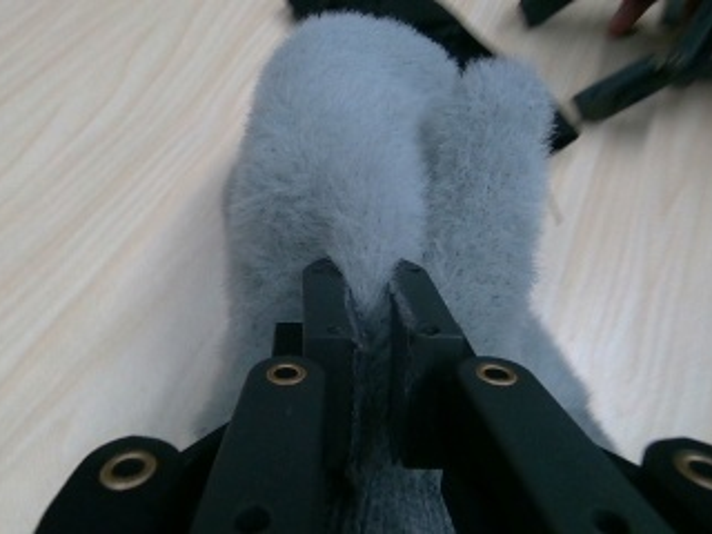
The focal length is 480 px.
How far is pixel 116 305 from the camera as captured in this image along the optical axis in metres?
0.196

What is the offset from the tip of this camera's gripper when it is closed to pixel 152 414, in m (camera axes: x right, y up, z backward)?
(-0.078, -0.049, -0.063)

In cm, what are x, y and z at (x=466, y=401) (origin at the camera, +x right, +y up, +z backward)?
(1.5, -1.9, -6.8)

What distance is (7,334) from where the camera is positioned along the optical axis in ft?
0.603

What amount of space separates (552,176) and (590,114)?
50 mm

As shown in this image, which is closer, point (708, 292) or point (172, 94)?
point (708, 292)

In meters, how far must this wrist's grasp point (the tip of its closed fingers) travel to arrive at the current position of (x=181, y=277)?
0.121

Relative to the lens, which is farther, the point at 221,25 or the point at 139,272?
the point at 221,25

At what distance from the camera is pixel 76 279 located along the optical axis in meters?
0.200

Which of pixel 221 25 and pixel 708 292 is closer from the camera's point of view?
pixel 708 292

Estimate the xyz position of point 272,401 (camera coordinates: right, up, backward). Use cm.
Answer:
(-1.1, -1.8, -6.3)

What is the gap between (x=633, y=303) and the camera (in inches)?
8.97

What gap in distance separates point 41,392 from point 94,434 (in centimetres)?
2.8

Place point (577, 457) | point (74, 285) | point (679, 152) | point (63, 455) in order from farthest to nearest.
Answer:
point (679, 152) > point (74, 285) > point (63, 455) > point (577, 457)

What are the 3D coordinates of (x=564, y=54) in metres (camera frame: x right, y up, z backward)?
(0.131, 0.134, -0.315)

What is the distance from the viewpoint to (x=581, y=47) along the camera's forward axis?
0.320 m

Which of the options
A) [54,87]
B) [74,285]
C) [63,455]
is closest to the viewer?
[63,455]

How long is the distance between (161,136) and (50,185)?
0.194ft

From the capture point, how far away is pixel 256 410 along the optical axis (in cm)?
6.1

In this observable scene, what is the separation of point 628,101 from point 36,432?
31.9 centimetres

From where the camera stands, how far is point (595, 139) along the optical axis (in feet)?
0.915

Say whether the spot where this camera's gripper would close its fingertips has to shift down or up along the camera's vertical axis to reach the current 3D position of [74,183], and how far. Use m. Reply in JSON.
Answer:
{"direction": "up", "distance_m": 0.048}

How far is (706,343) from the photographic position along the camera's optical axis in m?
0.222

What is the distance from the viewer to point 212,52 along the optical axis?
0.926ft

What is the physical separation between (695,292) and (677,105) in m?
0.130

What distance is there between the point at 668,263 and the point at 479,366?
21.3cm

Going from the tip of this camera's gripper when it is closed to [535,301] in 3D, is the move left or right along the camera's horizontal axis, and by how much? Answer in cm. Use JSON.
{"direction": "right", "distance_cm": 7.9}
